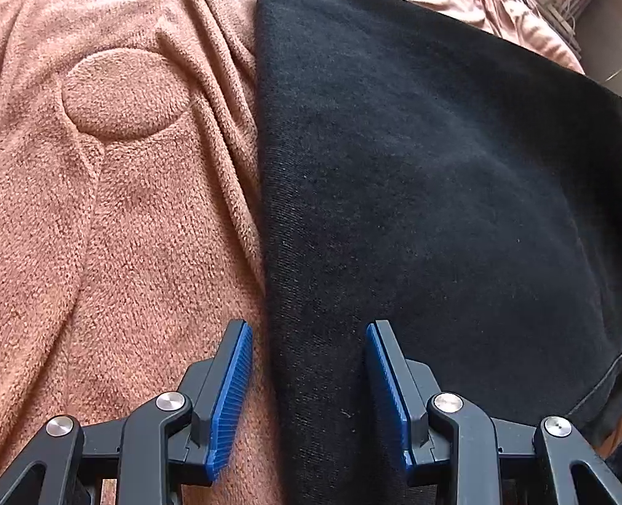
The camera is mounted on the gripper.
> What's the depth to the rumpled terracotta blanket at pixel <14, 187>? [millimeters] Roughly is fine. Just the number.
95
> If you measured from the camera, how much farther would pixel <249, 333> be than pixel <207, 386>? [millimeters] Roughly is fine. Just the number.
27
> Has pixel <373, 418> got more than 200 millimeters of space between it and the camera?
No.
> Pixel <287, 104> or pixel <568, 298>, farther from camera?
pixel <568, 298>
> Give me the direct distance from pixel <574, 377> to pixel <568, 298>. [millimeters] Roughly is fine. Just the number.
45
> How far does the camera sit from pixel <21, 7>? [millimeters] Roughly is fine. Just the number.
109
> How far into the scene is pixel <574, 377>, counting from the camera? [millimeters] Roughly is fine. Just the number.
152
